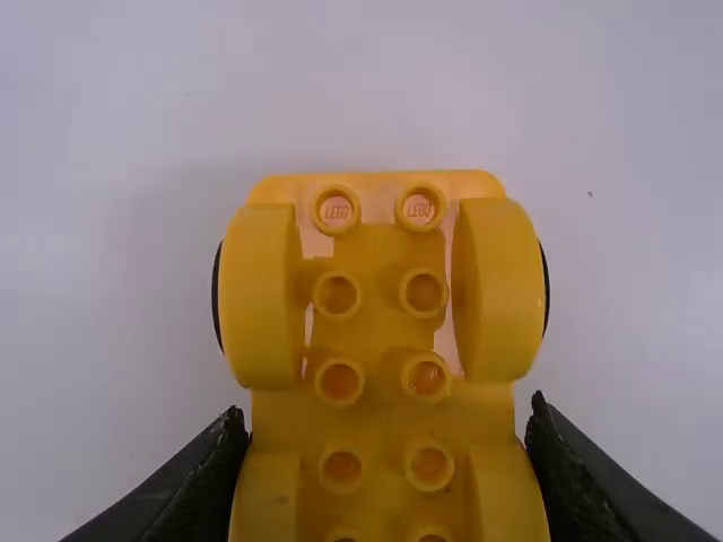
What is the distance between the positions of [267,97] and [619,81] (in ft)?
0.309

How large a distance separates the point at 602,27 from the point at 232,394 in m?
0.142

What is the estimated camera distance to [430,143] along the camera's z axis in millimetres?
118

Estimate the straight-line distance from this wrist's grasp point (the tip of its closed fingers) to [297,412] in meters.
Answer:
0.020

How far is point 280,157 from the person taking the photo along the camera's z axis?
11.9 centimetres

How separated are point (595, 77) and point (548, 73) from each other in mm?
13

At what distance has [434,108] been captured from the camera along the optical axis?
0.117 meters

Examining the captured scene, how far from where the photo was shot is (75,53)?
11.7cm

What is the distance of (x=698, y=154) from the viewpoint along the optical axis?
0.388ft

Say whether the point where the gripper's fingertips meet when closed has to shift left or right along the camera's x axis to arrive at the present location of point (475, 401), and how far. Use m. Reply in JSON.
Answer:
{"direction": "right", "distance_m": 0.019}

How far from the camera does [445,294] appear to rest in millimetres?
82

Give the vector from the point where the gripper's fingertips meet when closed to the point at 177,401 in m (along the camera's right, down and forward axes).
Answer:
(-0.056, 0.002, 0.032)

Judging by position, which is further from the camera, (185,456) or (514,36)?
(514,36)

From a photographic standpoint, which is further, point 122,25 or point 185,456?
point 122,25

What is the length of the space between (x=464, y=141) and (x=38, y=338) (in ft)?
0.433

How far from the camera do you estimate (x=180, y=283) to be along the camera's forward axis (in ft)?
0.403

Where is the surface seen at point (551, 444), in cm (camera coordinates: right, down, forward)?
(3.3, 3.1, 7.9)

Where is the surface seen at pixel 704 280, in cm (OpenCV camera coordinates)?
(9.3, 0.1, 12.2)

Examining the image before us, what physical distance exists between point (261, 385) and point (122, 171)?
0.079m

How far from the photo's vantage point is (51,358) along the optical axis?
0.125 meters

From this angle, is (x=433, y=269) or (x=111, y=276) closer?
(x=433, y=269)

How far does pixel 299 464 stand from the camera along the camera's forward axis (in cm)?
8.2

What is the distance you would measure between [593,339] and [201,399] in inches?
4.45

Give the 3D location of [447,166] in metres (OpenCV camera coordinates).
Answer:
(0.021, -0.029, 0.119)

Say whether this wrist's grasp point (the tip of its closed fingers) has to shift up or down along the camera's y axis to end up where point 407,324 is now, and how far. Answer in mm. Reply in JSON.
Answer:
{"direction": "up", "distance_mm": 25}
